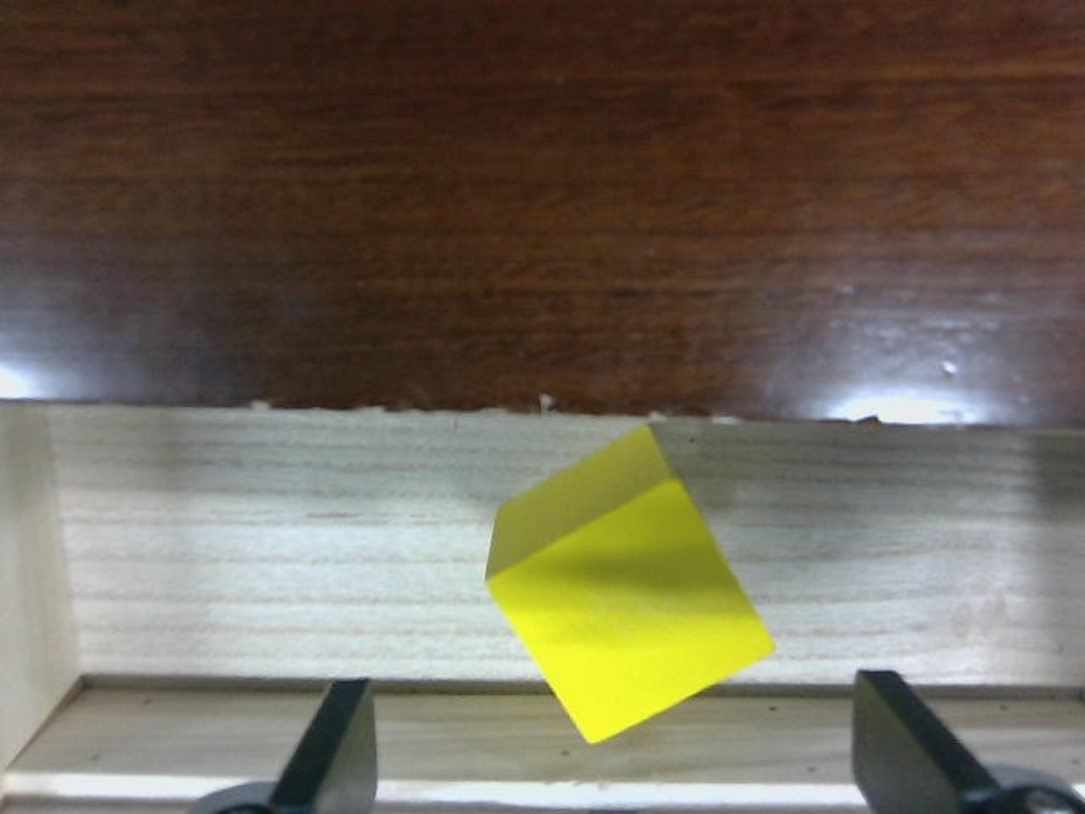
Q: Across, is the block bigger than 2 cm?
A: Yes
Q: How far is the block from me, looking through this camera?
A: 17.8 cm
